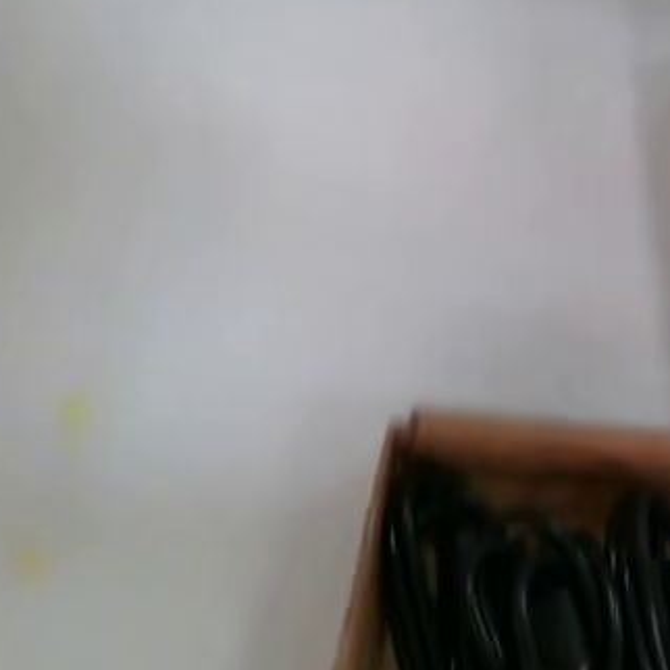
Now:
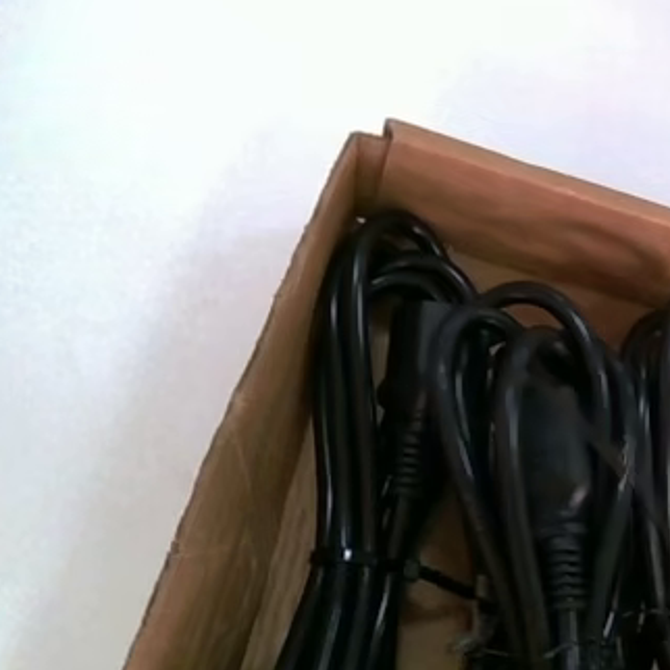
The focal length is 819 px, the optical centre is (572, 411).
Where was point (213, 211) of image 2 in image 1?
[288, 481]
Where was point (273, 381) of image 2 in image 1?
[363, 619]
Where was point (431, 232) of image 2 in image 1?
[453, 474]
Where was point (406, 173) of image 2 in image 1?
[431, 438]
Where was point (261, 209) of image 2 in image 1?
[322, 471]
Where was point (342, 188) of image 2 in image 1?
[388, 463]
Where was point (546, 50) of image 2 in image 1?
[514, 294]
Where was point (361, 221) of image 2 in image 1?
[400, 472]
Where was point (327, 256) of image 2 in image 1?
[383, 512]
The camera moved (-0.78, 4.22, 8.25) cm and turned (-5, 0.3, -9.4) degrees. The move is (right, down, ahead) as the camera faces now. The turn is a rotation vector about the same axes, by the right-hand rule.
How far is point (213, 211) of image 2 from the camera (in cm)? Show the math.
Match in image 1: (288, 481)
Lens distortion: small
With the camera's turn undone = (288, 481) rotated by (5, -0.3, 9.4) degrees = (282, 362)
Shift in y = 362 - 211 = 151 px
Pixels from centre = 362 - 411 = -49 px
Depth = (focal length · move down - pixels from centre · move ahead) / shift = (819 · 4.22 - (-49) · 8.25) / 151 = (3456.18 - (-404.25)) / 151 = 3860.43 / 151 = 25.6 cm
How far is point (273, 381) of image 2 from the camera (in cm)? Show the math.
Match in image 1: (363, 619)
Lens distortion: small
With the camera's turn undone = (363, 619) rotated by (5, -0.3, 9.4) degrees = (337, 509)
Shift in y = 509 - 381 = 128 px
Pixels from centre = 509 - 411 = 98 px
Depth = (focal length · move down - pixels from centre · move ahead) / shift = (819 · 4.22 - 98 · 8.25) / 128 = (3456.18 - 808.5) / 128 = 2647.68 / 128 = 20.7 cm
